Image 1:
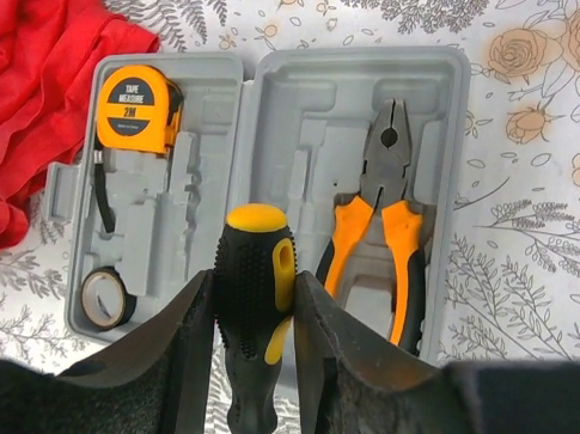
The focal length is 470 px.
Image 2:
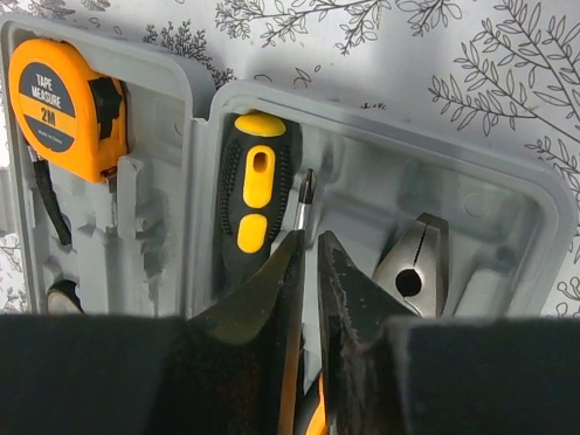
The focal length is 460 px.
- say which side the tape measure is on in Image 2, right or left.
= left
